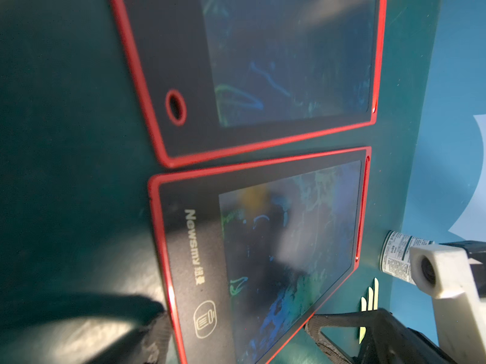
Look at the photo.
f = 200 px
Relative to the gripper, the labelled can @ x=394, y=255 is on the right.
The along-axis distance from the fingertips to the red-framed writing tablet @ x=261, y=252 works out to 39 mm.
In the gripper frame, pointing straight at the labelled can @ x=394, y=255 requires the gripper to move down.
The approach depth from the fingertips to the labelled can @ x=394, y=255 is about 184 mm.
